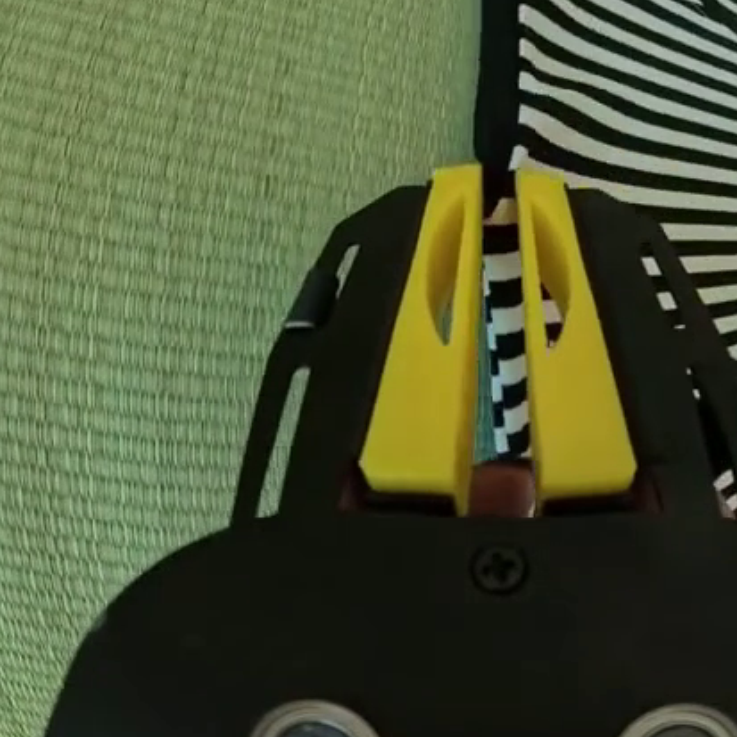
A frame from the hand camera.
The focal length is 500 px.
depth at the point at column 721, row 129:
216mm
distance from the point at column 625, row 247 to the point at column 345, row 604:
77mm
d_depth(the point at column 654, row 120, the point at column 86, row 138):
66mm
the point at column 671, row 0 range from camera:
191mm
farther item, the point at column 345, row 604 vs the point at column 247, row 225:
the point at column 247, row 225
